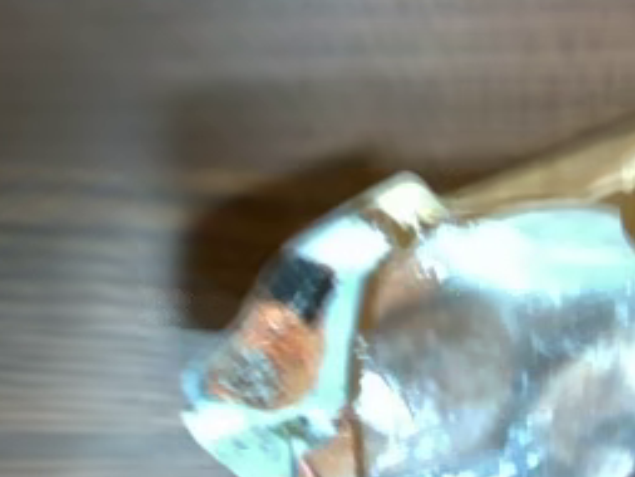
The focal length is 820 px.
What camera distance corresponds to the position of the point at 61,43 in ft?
0.50

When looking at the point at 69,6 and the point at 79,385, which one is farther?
the point at 79,385

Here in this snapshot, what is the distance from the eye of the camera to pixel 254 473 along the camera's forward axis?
179mm

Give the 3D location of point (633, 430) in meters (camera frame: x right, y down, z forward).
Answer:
(0.076, 0.046, 0.193)

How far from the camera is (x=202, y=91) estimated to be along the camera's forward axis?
0.16m

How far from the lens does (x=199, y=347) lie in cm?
19.4

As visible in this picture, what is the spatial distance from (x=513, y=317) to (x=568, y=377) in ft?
0.07

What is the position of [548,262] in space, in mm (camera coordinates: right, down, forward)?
(51, 5, 180)

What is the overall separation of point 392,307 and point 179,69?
0.216ft

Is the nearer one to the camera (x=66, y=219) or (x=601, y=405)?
(x=66, y=219)

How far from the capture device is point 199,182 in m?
0.17

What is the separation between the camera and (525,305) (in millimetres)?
182

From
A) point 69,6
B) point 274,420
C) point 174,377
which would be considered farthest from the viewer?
point 174,377

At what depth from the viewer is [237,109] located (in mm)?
167

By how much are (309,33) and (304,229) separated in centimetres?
4.3

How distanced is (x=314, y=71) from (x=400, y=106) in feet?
0.07

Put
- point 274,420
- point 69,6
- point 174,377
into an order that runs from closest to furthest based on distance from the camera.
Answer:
point 69,6 → point 274,420 → point 174,377

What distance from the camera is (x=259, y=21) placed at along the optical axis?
0.16 metres

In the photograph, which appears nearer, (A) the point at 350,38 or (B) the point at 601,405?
(A) the point at 350,38

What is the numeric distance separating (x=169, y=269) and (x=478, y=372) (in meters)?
0.07

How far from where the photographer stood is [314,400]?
17.3cm

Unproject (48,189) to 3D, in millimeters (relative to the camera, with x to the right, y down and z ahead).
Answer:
(-55, -10, 166)

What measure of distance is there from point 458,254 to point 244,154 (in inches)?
1.99
